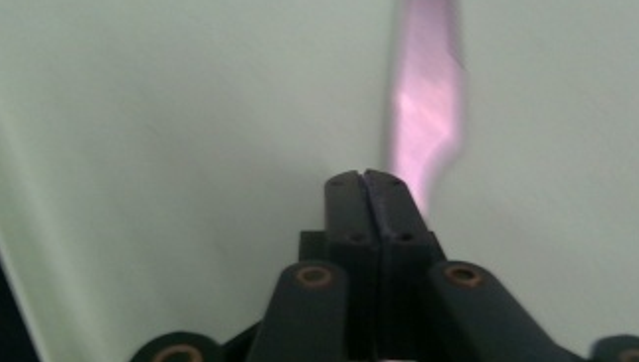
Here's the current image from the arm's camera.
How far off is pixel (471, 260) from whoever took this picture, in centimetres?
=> 12.8 centimetres, roughly.
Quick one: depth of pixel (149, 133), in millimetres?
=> 149 millimetres.
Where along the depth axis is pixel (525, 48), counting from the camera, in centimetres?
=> 13.4 centimetres from the camera.
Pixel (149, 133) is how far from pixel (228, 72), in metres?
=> They're about 0.035 metres apart.
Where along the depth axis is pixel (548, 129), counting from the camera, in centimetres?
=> About 13.0 centimetres.
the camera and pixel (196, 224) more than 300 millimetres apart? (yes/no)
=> no
